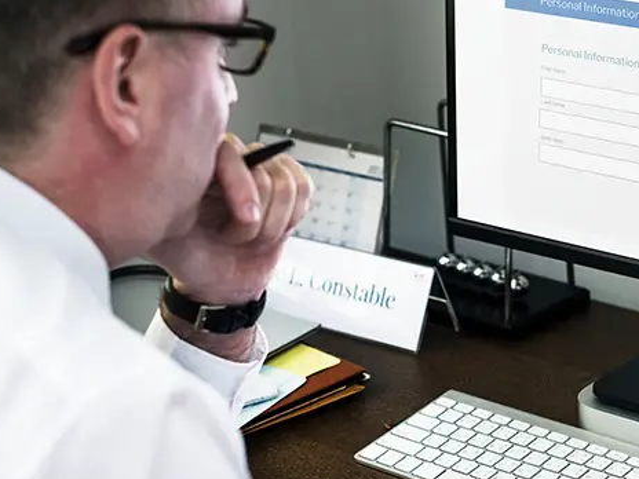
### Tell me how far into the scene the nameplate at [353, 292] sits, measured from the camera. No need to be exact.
230cm

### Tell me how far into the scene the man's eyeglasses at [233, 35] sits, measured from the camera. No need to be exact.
175cm

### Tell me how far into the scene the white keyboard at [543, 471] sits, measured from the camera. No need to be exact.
204cm

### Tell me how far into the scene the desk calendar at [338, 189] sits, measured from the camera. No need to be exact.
239cm

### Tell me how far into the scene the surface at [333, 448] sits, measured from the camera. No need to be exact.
210cm

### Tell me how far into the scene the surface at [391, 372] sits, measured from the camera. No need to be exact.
224cm

